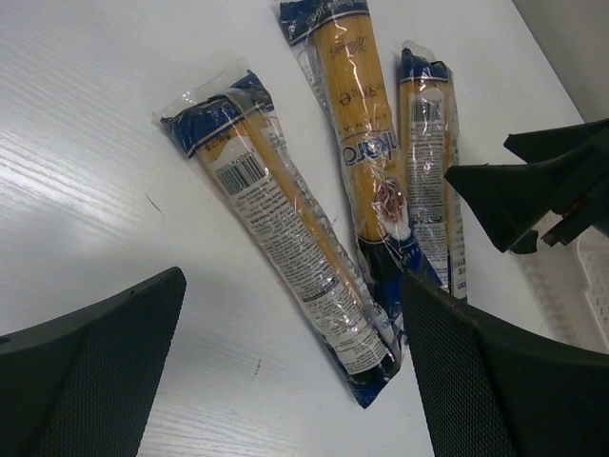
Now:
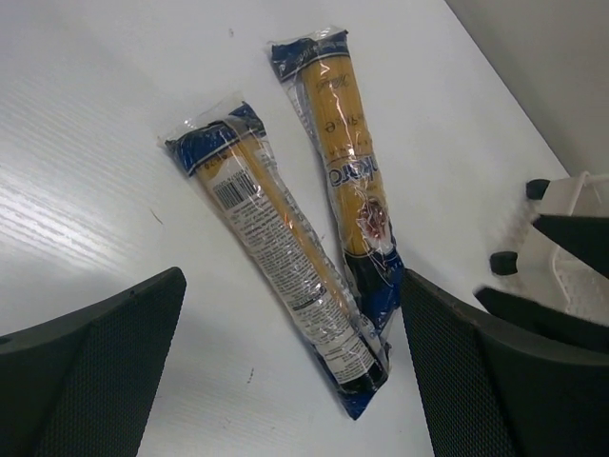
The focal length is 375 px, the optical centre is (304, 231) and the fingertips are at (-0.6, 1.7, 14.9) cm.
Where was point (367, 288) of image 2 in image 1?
[381, 275]
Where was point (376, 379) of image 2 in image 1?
[388, 370]
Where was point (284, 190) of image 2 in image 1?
[293, 173]
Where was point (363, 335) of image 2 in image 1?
[376, 325]
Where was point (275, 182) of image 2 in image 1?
[284, 164]
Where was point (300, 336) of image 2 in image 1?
[309, 326]
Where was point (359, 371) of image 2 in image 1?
[371, 363]
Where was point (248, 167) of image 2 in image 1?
[255, 148]
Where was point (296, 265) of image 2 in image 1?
[306, 256]
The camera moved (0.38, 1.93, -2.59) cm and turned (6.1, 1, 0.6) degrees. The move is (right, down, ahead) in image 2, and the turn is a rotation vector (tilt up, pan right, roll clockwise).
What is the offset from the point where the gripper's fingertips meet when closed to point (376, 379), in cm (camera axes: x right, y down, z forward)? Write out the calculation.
In image 1: (388, 370)
Lens distortion: small
With the camera's turn undone = (388, 370) rotated by (-6.1, -1, -0.6) degrees = (387, 416)
Parallax in y = 416 - 379 = 37 px
Pixels from centre = 416 - 231 = 185 px
Depth = (focal length * move down - pixels from centre * move ahead) / parallax = (375 * 1.93 - 185 * (-2.59)) / 37 = (723.75 - (-479.15)) / 37 = 1202.9 / 37 = 32.5 cm
Right of the camera = (x - centre x) * depth / focal length = (376 - 304) * 32.5 / 375 = 6.2 cm
Down from the camera = (y - centre y) * depth / focal length = (379 - 231) * 32.5 / 375 = 12.8 cm
Offset = (right, down, depth) - fingertips = (6.2, 12.8, 32.5) - (-0.6, 1.7, 14.9) = (6.8, 11.1, 17.6) cm
Between the fingers? no
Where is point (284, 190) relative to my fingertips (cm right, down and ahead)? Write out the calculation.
In image 1: (293, 173)
Lens distortion: small
With the camera's turn undone = (293, 173) rotated by (-6.1, -1, -0.6) degrees = (286, 213)
Parallax in y = 213 - 190 = 23 px
Pixels from centre = 213 - 231 = -18 px
Depth = (focal length * move down - pixels from centre * move ahead) / parallax = (375 * 1.93 - (-18) * (-2.59)) / 23 = (723.75 - 46.62) / 23 = 677.13 / 23 = 29.4 cm
Right of the camera = (x - centre x) * depth / focal length = (284 - 304) * 29.4 / 375 = -1.6 cm
Down from the camera = (y - centre y) * depth / focal length = (190 - 231) * 29.4 / 375 = -3.2 cm
Offset = (right, down, depth) - fingertips = (-1.6, -3.2, 29.4) - (-0.6, 1.7, 14.9) = (-1.0, -4.9, 14.5) cm
Between the fingers? no
